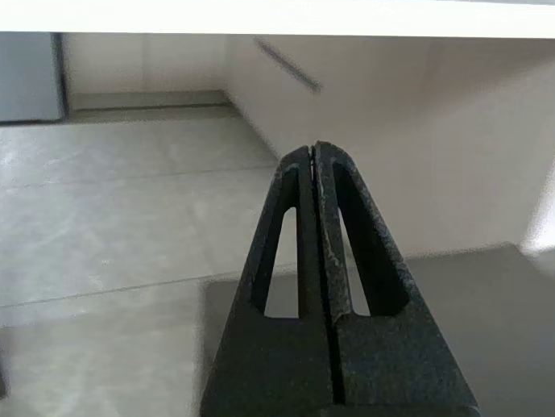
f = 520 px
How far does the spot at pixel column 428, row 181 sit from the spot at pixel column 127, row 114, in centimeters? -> Close to 165.7 cm.
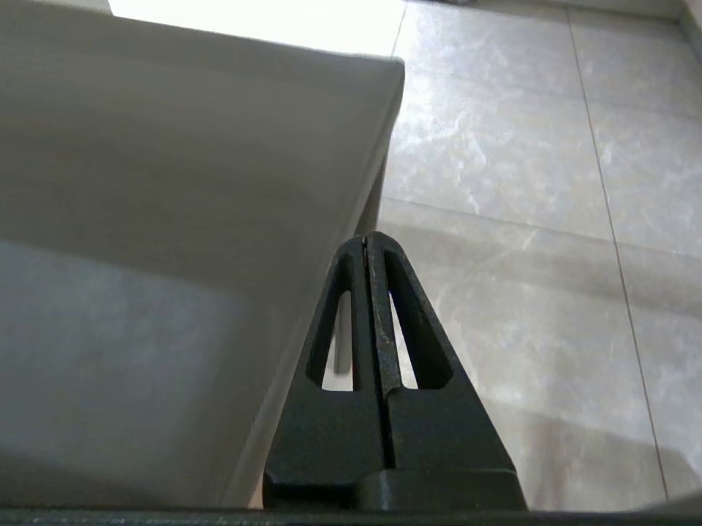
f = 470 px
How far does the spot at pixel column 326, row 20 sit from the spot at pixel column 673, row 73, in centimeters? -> Close to 119.2 cm.
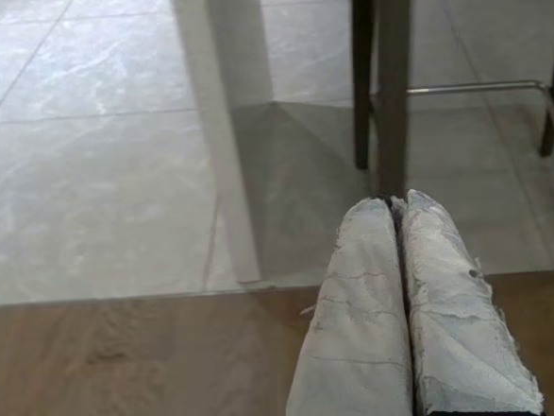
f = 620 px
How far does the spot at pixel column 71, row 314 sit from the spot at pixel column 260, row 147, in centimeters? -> Close to 44.6 cm.
